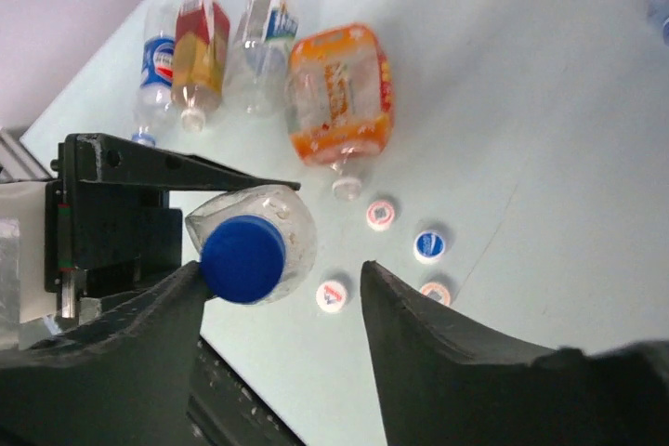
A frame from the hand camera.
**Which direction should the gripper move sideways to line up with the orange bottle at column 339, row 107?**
right

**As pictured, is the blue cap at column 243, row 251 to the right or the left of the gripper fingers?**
left

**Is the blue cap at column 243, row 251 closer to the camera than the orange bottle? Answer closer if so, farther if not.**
closer

